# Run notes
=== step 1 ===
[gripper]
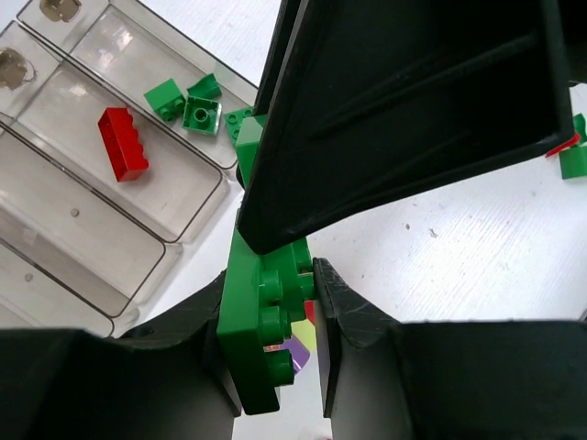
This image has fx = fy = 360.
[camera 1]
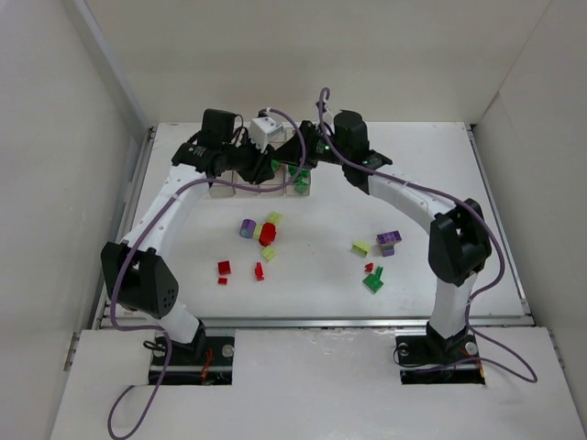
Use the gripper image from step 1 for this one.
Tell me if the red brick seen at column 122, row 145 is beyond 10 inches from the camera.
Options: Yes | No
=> Yes
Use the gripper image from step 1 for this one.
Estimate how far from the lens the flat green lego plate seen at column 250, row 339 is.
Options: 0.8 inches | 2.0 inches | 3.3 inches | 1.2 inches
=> 3.3 inches
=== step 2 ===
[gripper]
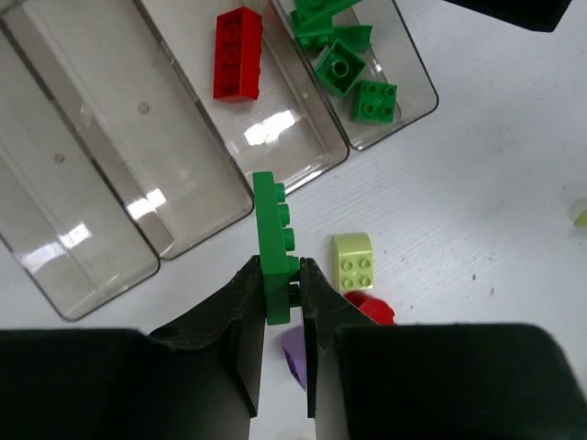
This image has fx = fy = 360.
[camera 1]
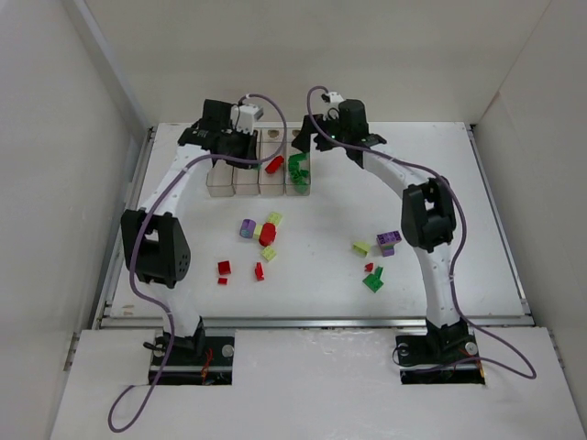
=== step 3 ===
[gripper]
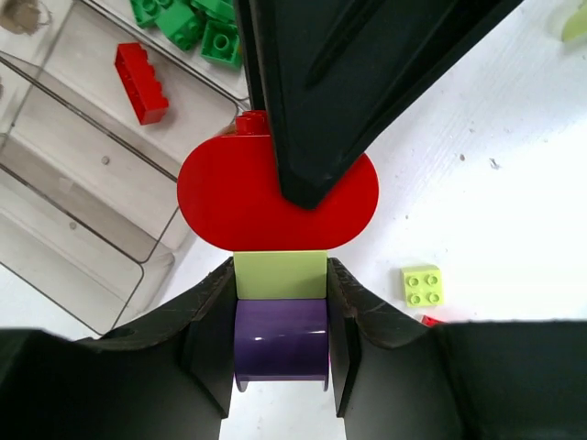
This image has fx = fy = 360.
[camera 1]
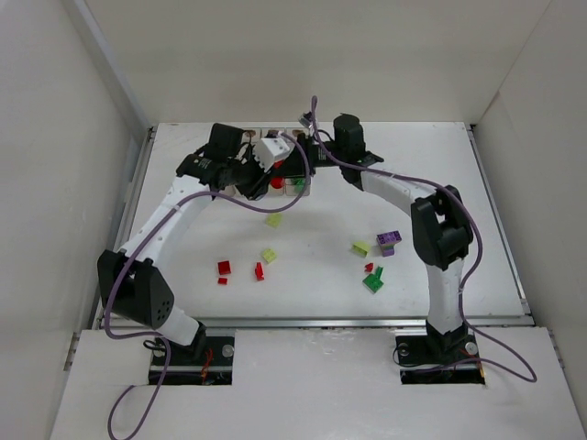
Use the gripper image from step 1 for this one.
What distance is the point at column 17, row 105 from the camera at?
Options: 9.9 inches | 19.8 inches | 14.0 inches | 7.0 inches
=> 14.0 inches
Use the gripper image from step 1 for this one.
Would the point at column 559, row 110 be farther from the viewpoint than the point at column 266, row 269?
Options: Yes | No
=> No
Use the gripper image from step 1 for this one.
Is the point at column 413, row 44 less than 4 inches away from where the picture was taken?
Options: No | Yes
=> Yes
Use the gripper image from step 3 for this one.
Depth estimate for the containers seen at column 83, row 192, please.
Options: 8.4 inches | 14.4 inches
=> 14.4 inches
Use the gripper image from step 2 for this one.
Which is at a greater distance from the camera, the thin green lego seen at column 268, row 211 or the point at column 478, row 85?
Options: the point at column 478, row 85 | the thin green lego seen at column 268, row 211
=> the point at column 478, row 85
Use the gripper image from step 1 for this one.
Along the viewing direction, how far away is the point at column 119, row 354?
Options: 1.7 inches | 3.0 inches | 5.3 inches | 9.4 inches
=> 1.7 inches
